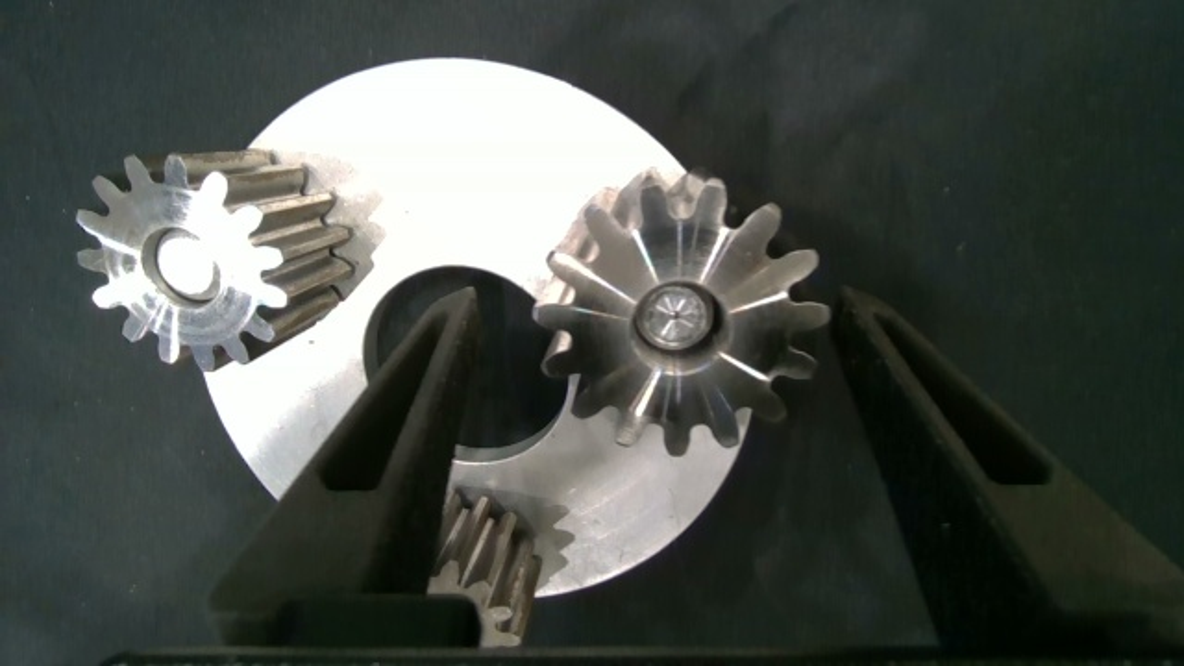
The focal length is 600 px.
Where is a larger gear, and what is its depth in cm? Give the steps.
Location: (674, 335)
Endpoints: (652, 422), (717, 179)
Size in the image = √((717 − 652)² + (422 − 179)²) = 252 px
True size ≈ 4.5 cm
Distance from the camera = focal length × true size ÷ size in the image = 600 × 4.5 ÷ 252 = 10.7 cm
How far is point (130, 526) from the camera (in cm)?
18.0
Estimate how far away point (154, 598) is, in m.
0.188
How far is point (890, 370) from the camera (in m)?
0.096
